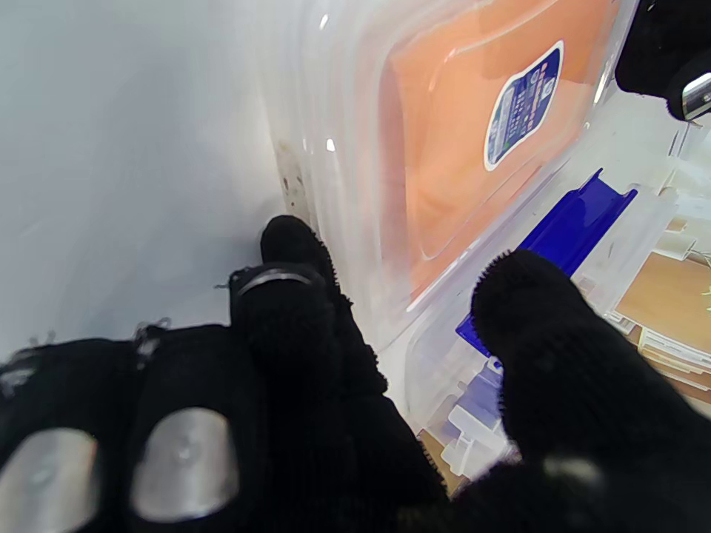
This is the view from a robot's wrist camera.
### If I'm looking through this camera, how far away is the point at (x=707, y=259), in cm? Reply in plain English.
That's 82.2cm.

### Find the difference in distance from the camera, the point at (x=176, y=176) versus the point at (x=203, y=417). Use cm. Reply in plain English.
The point at (x=176, y=176) is farther by 2.4cm.

### How far does the point at (x=275, y=87) lie from the point of view of this shot, in cm? Reply in plain English.
Approximately 10.0cm.

